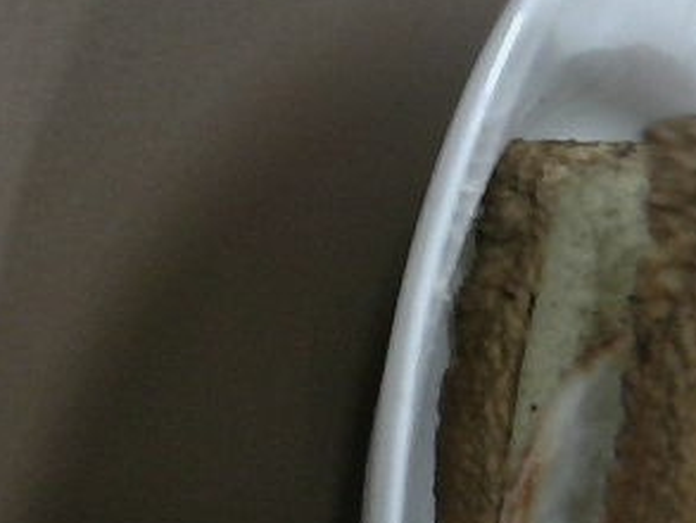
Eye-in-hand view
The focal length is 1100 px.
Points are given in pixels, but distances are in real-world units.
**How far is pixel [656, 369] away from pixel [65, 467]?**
approx. 3.3 in

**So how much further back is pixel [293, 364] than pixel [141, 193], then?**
approx. 1.1 in

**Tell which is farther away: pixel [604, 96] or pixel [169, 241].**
pixel [604, 96]

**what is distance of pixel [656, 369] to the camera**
approx. 6.4 in

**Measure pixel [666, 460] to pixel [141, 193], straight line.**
approx. 3.2 in

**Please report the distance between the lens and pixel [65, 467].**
approx. 5.7 in

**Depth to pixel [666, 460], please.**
approx. 6.2 in

